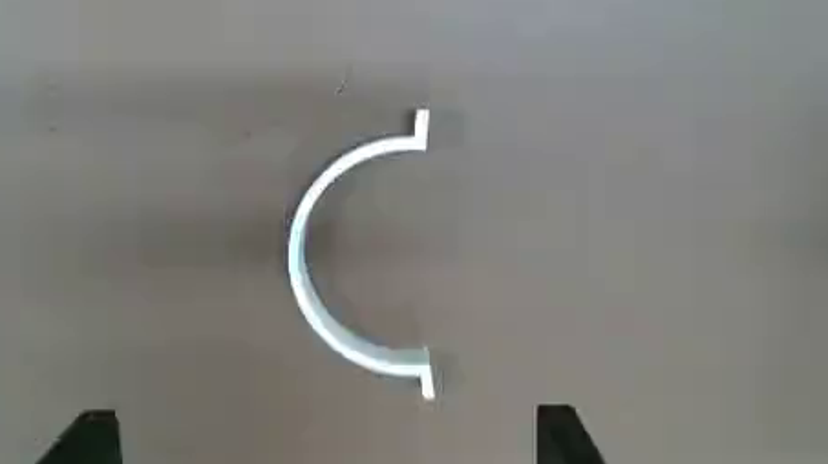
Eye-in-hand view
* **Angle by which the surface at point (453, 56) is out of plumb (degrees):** 90
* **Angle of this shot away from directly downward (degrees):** 16
